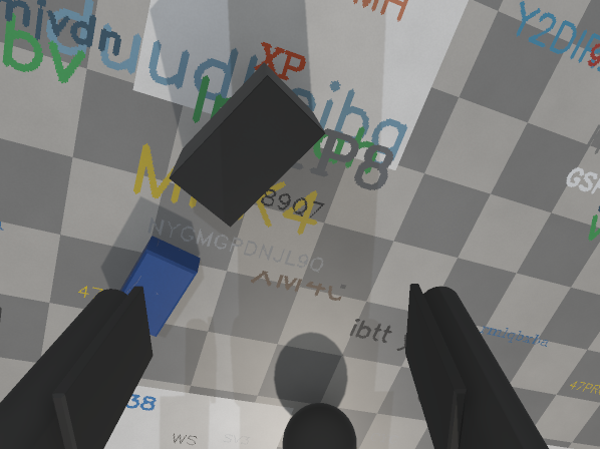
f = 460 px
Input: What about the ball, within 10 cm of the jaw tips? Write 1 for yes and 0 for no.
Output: 0
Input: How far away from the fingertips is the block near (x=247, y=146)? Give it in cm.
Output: 7.0 cm
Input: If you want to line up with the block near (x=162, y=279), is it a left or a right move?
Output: left
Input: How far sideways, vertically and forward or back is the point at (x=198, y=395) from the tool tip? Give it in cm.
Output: left 5.8 cm; down 11.8 cm; forward 10.6 cm
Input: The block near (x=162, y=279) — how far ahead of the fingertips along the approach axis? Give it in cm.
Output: 8.2 cm
